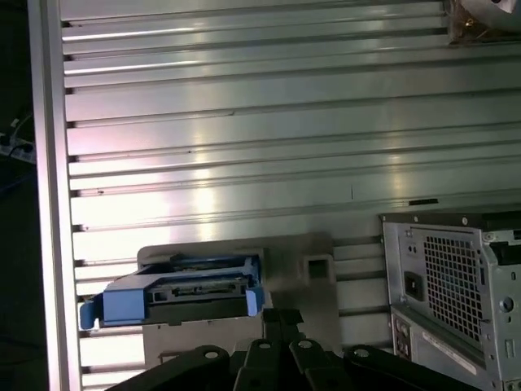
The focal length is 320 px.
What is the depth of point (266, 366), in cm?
9.5
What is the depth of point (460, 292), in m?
0.25
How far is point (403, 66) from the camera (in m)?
0.38
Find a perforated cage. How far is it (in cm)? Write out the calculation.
Position in the image: (451, 261)
Edges: (449, 238), (456, 330)
Apparent size = √((456 - 449)² + (330 - 238)²) = 92 px
Actual size ≈ 7.4 cm
Depth = focal length · actual size / apparent size = 320 · 7.4 / 92 = 25.7 cm
